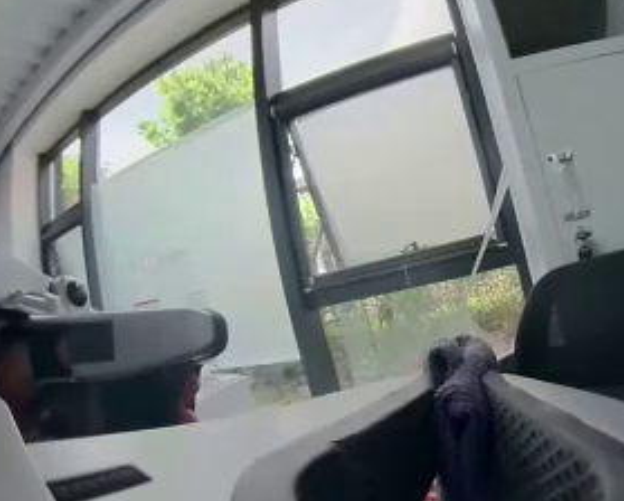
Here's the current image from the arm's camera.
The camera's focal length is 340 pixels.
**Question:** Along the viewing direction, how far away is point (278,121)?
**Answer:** 158.1 cm

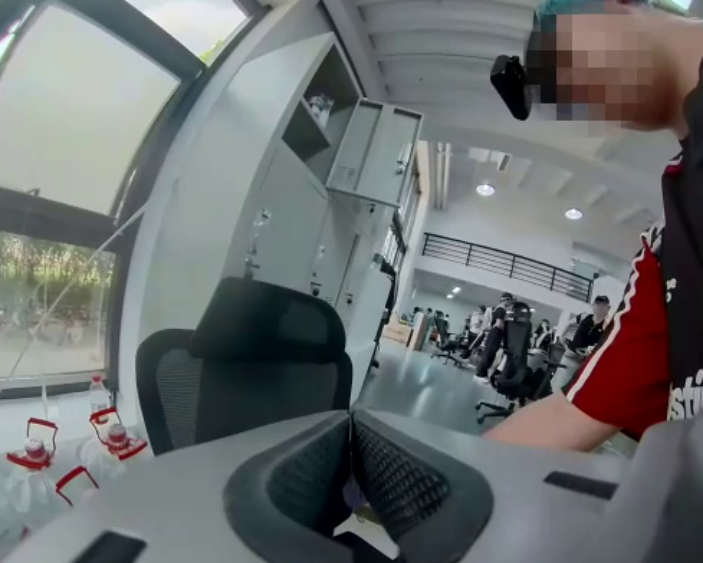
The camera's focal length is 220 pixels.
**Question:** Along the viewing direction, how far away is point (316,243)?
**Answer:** 73.8 cm

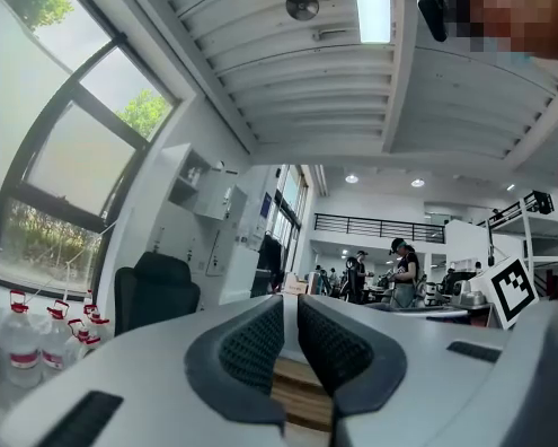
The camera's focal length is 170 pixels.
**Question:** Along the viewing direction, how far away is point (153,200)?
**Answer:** 107.4 cm

